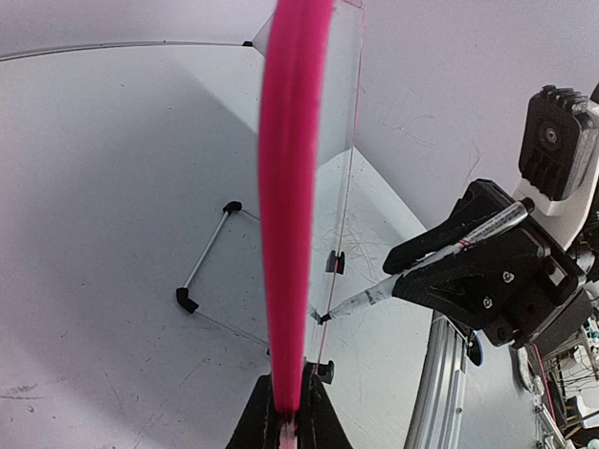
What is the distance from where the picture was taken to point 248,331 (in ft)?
0.999

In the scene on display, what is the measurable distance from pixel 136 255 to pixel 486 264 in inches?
10.79

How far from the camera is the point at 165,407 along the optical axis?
213 mm

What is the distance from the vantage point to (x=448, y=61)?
2.025ft

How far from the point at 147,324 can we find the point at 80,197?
0.136 meters

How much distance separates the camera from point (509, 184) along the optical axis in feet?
2.184

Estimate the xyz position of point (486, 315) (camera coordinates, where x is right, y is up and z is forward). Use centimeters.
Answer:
(10.9, -5.3, 16.4)

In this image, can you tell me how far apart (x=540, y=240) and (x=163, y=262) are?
11.71 inches

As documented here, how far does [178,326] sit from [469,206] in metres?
0.244

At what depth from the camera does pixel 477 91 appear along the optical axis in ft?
2.020

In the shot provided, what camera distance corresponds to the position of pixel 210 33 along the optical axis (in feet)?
2.024

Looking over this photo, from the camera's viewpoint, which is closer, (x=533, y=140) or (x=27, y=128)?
(x=533, y=140)

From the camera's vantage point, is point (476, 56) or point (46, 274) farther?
point (476, 56)

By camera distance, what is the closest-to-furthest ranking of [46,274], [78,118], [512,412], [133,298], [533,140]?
[533,140], [46,274], [133,298], [78,118], [512,412]

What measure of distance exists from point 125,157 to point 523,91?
0.768 meters

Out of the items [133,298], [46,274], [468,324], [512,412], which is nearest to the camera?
[468,324]

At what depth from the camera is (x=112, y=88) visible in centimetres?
36.1

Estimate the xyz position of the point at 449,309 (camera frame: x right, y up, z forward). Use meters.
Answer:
(0.083, -0.047, 0.164)

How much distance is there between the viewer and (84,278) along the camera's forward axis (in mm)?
227

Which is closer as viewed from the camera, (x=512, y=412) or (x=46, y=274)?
(x=46, y=274)

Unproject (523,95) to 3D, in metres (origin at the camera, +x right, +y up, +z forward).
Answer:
(0.502, 0.285, 0.569)

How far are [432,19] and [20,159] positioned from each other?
0.781 meters

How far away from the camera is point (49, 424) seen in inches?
5.82
